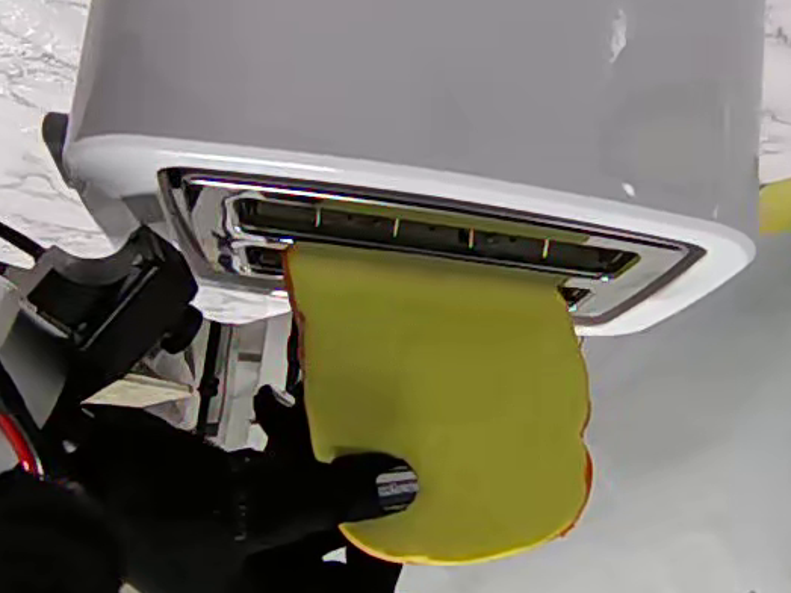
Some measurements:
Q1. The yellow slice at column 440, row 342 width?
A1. I'd put it at 100mm.

